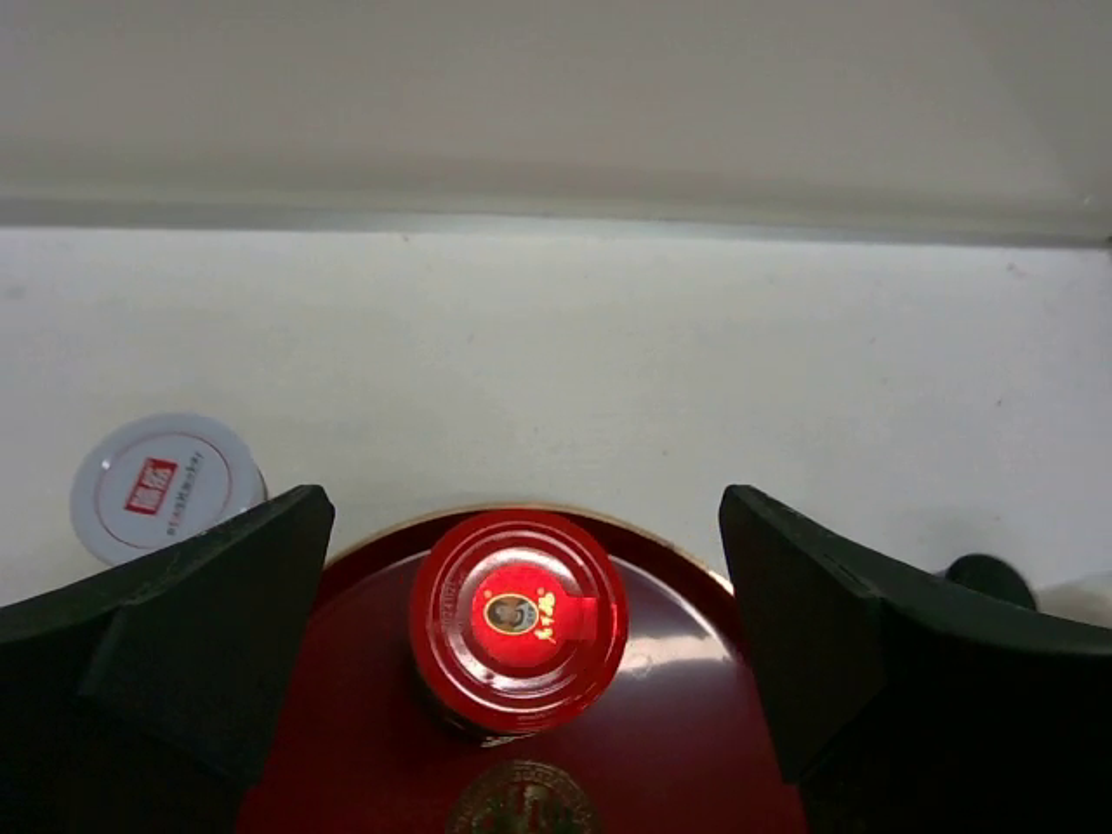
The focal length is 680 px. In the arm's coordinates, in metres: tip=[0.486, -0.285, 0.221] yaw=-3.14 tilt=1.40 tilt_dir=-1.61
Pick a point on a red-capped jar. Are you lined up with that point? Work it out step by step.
Red-capped jar: at (518, 621)
Spot straight below the gripper: (482, 584)
Gap right in the image ≈ 0.011 m
Gap up in the image ≈ -0.010 m
Image right, in the arm's axes = (cos(yaw), sin(yaw)) = (cos(-3.14), sin(-3.14)) = (-1.000, -0.002)
Image up, in the arm's axes = (-sin(yaw), cos(yaw)) = (0.002, -1.000)
Move = gap right × image right + gap up × image up = 0.011 × (-1.000, -0.002) + (-0.010) × (0.002, -1.000) = (-0.011, 0.010) m
Goal = tip + move = (0.486, -0.285) + (-0.011, 0.010) = (0.475, -0.275) m
Distance to move = √((-0.011)² + 0.010²) = 0.015 m
Lined up (within 0.02 m)? 0.015 < 0.02, so yes
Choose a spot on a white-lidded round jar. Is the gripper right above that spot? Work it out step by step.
White-lidded round jar: at (167, 476)
Spot straight below the gripper: (482, 584)
Gap right in the image ≈ -0.112 m
Gap up in the image ≈ 0.045 m
Image right, in the arm's axes = (cos(yaw), sin(yaw)) = (cos(-3.14), sin(-3.14)) = (-1.000, -0.002)
Image up, in the arm's axes = (-sin(yaw), cos(yaw)) = (0.002, -1.000)
Move = gap right × image right + gap up × image up = -0.112 × (-1.000, -0.002) + 0.045 × (0.002, -1.000) = (0.112, -0.045) m
Goal = tip + move = (0.486, -0.285) + (0.112, -0.045) = (0.598, -0.330) m
Distance to move = √(0.112² + (-0.045)²) = 0.121 m
Lined up (within 0.02 m)? 0.121 ≥ 0.02, so no
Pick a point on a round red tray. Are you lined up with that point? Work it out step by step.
Round red tray: at (669, 754)
Spot straight below the gripper: (482, 584)
Gap right in the image ≈ 0.109 m
Gap up in the image ≈ -0.037 m
Image right, in the arm's axes = (cos(yaw), sin(yaw)) = (cos(-3.14), sin(-3.14)) = (-1.000, -0.002)
Image up, in the arm's axes = (-sin(yaw), cos(yaw)) = (0.002, -1.000)
Move = gap right × image right + gap up × image up = 0.109 × (-1.000, -0.002) + (-0.037) × (0.002, -1.000) = (-0.109, 0.037) m
Goal = tip + move = (0.486, -0.285) + (-0.109, 0.037) = (0.377, -0.248) m
Distance to move = √((-0.109)² + 0.037²) = 0.115 m
Lined up (within 0.02 m)? 0.115 ≥ 0.02, so no
